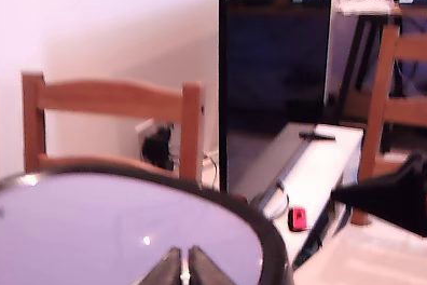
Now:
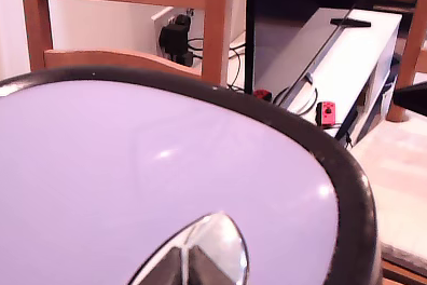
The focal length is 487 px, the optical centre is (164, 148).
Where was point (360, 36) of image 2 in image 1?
[326, 148]
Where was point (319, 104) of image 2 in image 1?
[291, 209]
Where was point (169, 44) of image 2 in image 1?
[151, 153]
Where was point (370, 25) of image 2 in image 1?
[334, 139]
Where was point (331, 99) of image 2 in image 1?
[301, 205]
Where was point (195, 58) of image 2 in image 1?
[174, 164]
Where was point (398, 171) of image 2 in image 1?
[363, 271]
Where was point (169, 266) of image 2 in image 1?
on the gripper
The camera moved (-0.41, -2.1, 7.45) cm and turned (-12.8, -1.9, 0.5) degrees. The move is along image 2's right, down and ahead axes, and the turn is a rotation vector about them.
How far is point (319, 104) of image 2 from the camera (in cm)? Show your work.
Same point in image 1: (291, 209)
Lens distortion: small
Without the rotation = (291, 209) rotated by (12.8, 1.9, -0.5) degrees = (308, 99)
Disparity in x = 308 - 319 = -11 px
Pixels from centre = 308 - 164 = 144 px
Depth = (focal length · move right - pixels from centre · move ahead) / disparity = (487 · (-0.41) - 144 · 7.45) / (-11) = (-199.67 - 1072.8) / (-11) = -1272.47 / (-11) = 115.7 cm
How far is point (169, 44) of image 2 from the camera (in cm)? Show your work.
Same point in image 1: (151, 153)
Lens distortion: small
Without the rotation = (151, 153) rotated by (12.8, 1.9, -0.5) degrees = (167, 43)
Disparity in x = 167 - 169 = -2 px, too small to triangulate
Estimated depth ≈ 117.3 cm
